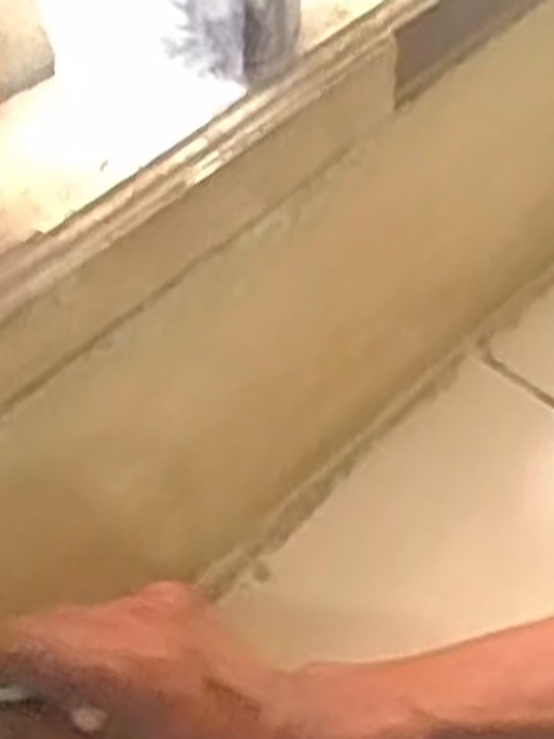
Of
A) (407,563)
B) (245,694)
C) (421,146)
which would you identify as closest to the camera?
(245,694)

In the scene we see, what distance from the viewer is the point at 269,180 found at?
0.525m

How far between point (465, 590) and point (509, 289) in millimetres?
212

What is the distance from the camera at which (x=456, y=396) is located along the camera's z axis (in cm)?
72.5

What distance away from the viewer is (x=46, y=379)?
49.1 centimetres

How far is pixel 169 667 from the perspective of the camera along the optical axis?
418 mm

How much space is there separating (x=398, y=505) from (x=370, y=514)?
0.017m

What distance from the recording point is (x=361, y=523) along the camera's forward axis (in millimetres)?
688

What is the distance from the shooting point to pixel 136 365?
1.746 feet

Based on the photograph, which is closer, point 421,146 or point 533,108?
point 421,146

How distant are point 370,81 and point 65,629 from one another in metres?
0.268

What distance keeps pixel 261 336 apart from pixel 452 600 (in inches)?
7.31

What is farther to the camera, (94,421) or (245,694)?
(94,421)

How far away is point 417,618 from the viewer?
0.667 metres

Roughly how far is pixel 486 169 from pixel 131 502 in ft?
0.894

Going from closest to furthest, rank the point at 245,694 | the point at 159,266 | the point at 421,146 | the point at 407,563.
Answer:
the point at 245,694 → the point at 159,266 → the point at 421,146 → the point at 407,563

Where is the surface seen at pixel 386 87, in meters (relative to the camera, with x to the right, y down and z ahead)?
(0.048, -0.126, 0.550)

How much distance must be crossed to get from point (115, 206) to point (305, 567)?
0.906 feet

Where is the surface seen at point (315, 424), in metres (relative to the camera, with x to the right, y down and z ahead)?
(0.021, 0.031, 0.696)

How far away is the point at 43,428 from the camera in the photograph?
1.662ft

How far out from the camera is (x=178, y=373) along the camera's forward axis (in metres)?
0.564

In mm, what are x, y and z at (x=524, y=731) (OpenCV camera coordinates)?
(87, 126, 441)

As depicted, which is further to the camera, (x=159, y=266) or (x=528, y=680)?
(x=159, y=266)
